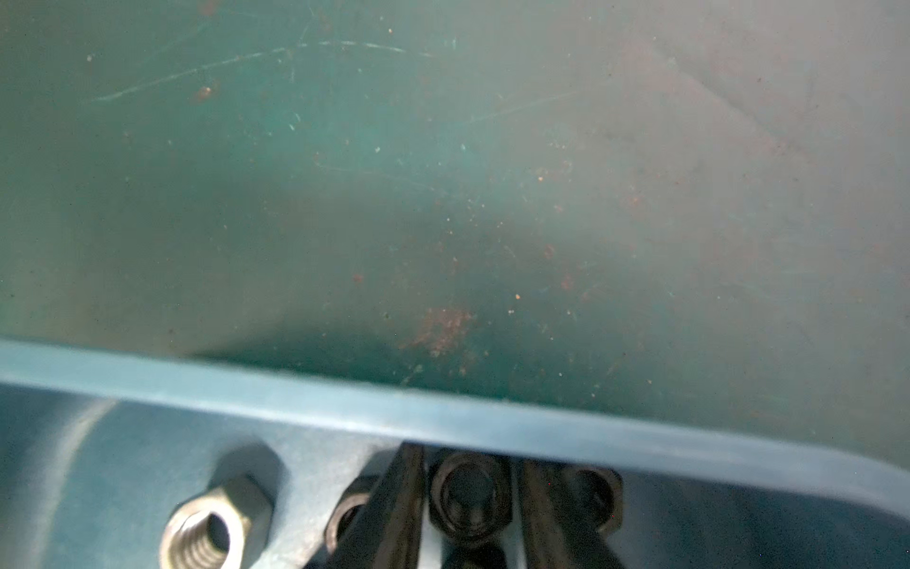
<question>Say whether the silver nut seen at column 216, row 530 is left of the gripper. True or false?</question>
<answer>true</answer>
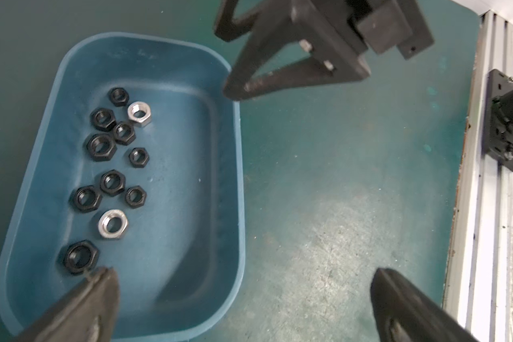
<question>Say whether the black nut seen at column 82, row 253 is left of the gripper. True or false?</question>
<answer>true</answer>
